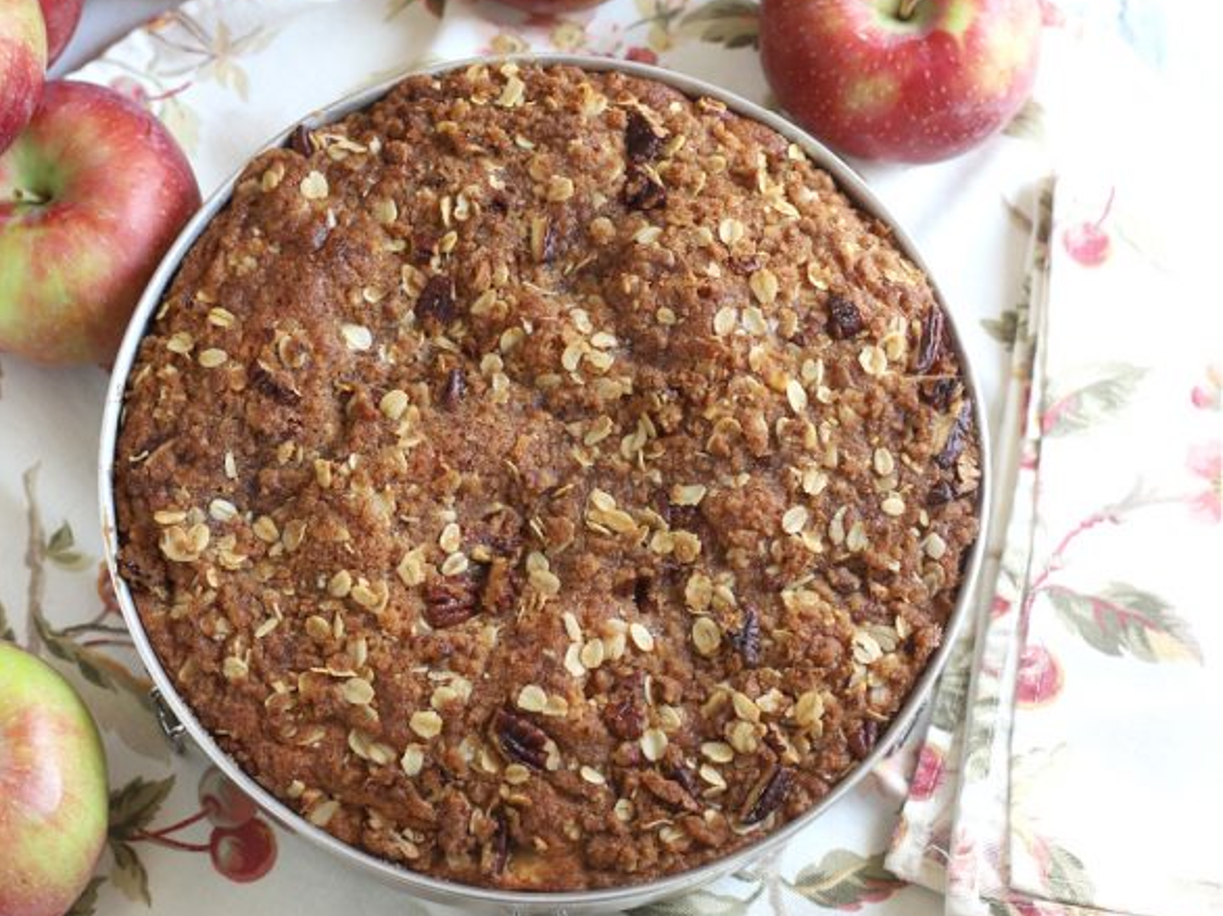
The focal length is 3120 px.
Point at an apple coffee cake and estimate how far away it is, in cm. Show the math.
Location: (543, 478)
Edge pixels: (122, 441), (973, 512)
Apparent size = √((973 - 122)² + (512 - 441)²) = 854 px
True size ≈ 23.3 cm
Depth = focal length × true size / apparent size = 3120 × 23.3 / 854 = 85.1 cm
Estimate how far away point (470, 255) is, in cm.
87.3
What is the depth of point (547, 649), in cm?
82.9
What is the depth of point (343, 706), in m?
0.82
